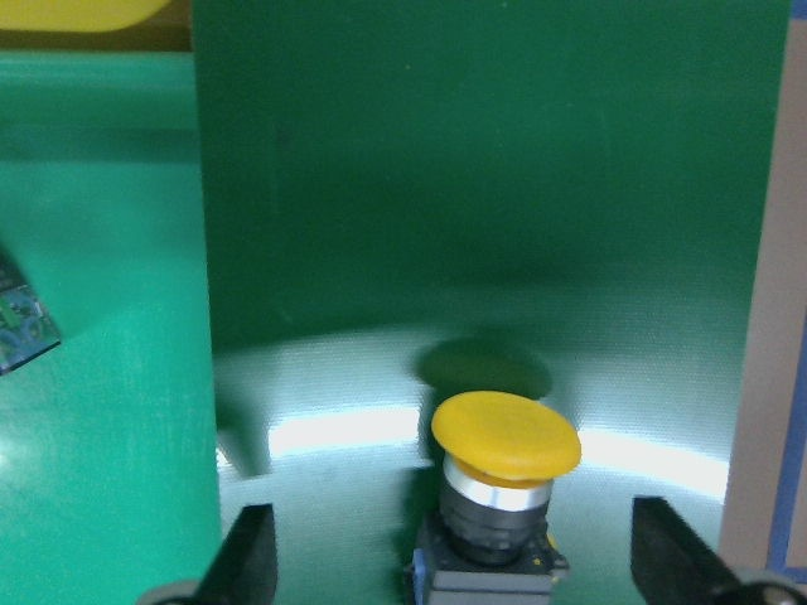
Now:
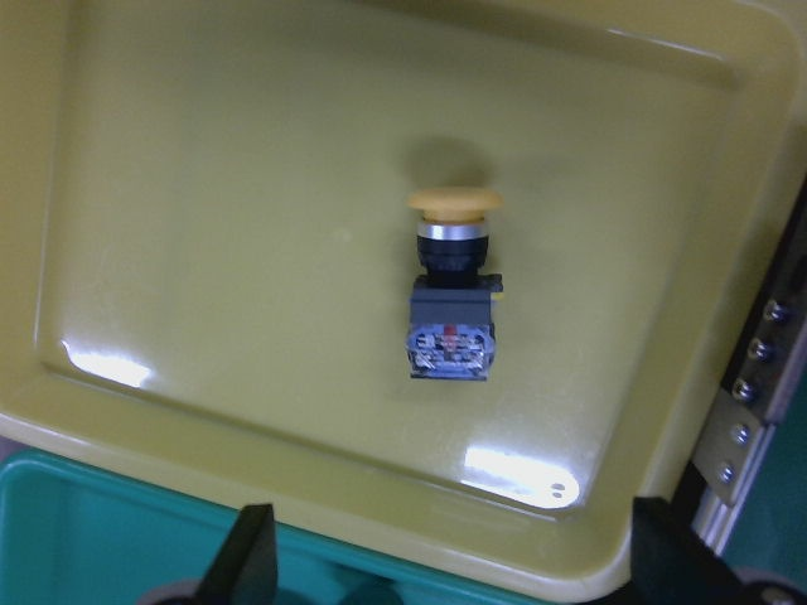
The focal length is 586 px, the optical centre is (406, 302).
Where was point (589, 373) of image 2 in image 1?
out of view
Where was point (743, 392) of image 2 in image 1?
out of view
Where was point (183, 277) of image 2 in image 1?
out of view
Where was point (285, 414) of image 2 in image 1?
out of view
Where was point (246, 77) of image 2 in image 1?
out of view
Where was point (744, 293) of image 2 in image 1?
out of view
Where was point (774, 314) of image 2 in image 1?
out of view
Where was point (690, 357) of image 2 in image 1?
out of view
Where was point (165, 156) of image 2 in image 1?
out of view
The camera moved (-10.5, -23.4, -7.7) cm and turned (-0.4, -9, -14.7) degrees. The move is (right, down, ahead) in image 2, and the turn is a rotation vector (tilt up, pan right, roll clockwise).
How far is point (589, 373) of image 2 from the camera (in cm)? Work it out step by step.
Same point in image 1: out of view, so can't triangulate
Estimated depth ≈ 26.6 cm
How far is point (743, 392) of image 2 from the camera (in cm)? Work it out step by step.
Same point in image 1: out of view, so can't triangulate
Estimated depth ≈ 20.0 cm
